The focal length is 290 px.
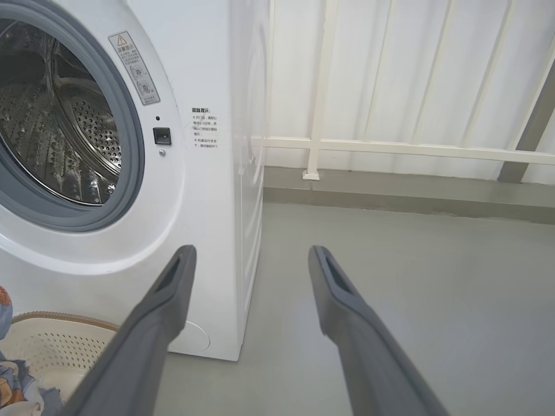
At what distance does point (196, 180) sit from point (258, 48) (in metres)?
0.243

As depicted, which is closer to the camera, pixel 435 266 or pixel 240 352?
pixel 240 352

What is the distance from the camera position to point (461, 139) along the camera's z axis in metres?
1.112

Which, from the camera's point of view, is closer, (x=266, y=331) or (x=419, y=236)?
(x=266, y=331)

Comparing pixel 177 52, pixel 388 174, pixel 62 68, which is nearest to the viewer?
pixel 177 52

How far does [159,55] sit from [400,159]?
1.118 metres

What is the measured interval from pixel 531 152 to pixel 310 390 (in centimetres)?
114.9

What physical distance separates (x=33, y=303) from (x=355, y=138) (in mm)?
1085

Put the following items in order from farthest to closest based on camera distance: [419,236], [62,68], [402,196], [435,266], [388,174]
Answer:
[388,174] → [402,196] → [419,236] → [435,266] → [62,68]

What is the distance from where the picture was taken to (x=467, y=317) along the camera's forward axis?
68.9 cm

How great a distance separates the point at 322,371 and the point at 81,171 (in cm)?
66.5

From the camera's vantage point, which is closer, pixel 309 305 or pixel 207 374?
pixel 207 374

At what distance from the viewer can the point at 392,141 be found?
1119 mm

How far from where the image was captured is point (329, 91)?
1.035 metres

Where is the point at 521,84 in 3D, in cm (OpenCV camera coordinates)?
(82.5, -42.0, 101.8)

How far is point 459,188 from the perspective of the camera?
1156mm

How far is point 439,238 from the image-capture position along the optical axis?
96.1cm

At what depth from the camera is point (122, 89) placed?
307mm

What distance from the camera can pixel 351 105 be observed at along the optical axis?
1.058m

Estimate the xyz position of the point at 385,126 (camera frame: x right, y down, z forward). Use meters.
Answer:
(0.397, -0.300, 1.095)

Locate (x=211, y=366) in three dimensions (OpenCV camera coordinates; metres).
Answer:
(-0.128, 0.309, 0.537)

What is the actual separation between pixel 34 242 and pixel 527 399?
0.908 meters

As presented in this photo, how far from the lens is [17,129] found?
0.492 m
